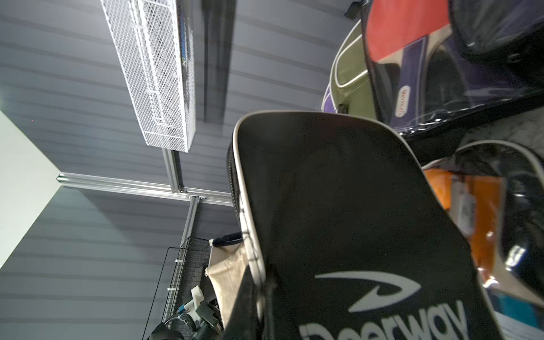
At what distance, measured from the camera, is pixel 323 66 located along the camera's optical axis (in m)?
0.471

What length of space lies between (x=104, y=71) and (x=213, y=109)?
0.283 m

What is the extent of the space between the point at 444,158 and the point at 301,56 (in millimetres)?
364

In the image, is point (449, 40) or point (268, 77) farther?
point (268, 77)

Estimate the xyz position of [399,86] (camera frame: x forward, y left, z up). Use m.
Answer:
(0.232, -0.165, 0.091)

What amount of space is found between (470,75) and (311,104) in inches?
15.05

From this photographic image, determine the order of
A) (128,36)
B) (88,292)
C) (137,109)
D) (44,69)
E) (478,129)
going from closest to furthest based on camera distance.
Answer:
1. (478,129)
2. (128,36)
3. (137,109)
4. (44,69)
5. (88,292)

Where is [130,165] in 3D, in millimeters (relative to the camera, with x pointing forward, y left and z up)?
(793, 555, 8)

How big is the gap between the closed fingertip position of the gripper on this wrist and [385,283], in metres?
0.069

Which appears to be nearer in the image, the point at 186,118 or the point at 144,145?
the point at 186,118

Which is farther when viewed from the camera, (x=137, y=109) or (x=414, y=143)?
(x=137, y=109)

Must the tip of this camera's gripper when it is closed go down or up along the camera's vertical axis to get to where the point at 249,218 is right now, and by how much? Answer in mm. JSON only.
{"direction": "up", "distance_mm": 28}

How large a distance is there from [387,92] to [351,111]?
9.8 cm

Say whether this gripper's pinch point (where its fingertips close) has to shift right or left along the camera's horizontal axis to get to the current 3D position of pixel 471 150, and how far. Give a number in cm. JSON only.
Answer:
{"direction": "right", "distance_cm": 19.1}

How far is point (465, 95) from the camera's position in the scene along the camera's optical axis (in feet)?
0.593

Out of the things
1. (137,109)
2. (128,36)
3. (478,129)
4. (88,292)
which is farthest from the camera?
(88,292)

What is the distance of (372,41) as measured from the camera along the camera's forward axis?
0.945ft

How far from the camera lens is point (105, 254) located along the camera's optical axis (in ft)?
2.457

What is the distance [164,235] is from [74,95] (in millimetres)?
563

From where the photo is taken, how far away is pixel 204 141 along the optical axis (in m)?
0.674

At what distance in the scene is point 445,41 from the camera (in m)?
0.199

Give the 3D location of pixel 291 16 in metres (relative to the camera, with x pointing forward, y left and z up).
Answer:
(0.396, -0.057, 0.292)

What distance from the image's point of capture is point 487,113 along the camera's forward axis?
6.72 inches

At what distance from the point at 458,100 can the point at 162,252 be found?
95.3 centimetres

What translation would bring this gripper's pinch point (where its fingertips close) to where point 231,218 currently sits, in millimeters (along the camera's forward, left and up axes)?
(846, 164, -186)

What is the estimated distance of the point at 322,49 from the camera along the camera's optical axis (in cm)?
44.2

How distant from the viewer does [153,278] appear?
743 mm
